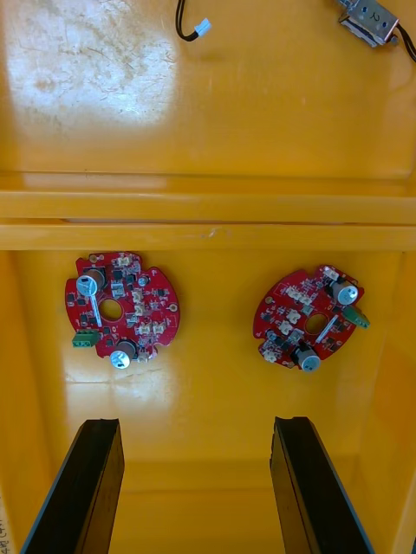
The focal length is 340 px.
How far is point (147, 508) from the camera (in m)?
0.327
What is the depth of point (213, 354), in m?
0.288
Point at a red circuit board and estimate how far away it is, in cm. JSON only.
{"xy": [312, 295], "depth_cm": 26.0}
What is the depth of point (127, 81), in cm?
22.0
